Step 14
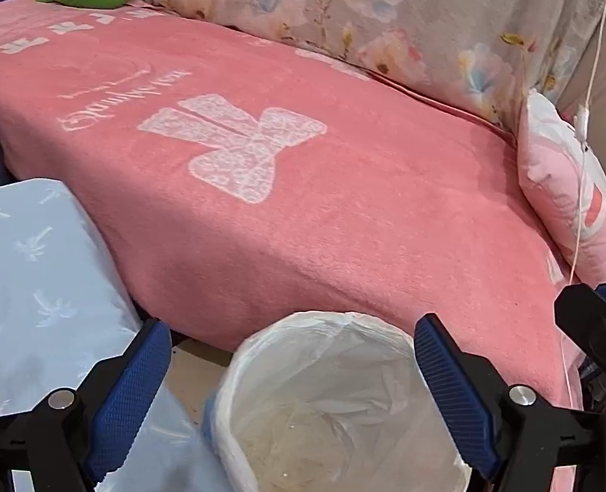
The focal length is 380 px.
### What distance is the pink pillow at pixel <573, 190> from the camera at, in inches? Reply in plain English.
From the viewpoint of this photo, the pink pillow at pixel <573, 190> is 21.1 inches away.

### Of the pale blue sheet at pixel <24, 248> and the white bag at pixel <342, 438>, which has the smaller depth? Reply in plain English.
Of the pale blue sheet at pixel <24, 248> and the white bag at pixel <342, 438>, the lower depth value goes to the pale blue sheet.

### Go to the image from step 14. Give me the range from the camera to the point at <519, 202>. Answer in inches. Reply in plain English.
The point at <519, 202> appears at a camera distance of 25.1 inches.

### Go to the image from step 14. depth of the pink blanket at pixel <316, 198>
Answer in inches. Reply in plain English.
In camera coordinates, the pink blanket at pixel <316, 198> has a depth of 19.0 inches.

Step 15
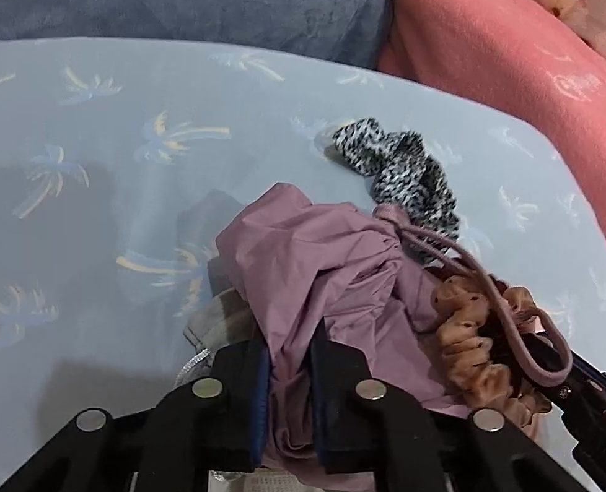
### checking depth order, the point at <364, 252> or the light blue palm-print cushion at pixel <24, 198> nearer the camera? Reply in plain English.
For the point at <364, 252> versus the light blue palm-print cushion at pixel <24, 198>, closer to the camera is the point at <364, 252>.

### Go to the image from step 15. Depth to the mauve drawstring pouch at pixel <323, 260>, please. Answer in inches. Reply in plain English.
Relative to the camera, the mauve drawstring pouch at pixel <323, 260> sits at a depth of 4.6 inches.

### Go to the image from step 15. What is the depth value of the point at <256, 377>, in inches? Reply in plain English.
Relative to the camera, the point at <256, 377> sits at a depth of 3.4 inches.

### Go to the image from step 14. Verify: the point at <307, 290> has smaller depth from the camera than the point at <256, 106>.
yes

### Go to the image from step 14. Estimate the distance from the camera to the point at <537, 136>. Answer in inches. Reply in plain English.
Relative to the camera, the point at <537, 136> sits at a depth of 23.7 inches.

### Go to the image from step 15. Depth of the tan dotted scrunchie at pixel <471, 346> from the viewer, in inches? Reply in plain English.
The tan dotted scrunchie at pixel <471, 346> appears at a camera distance of 5.4 inches.

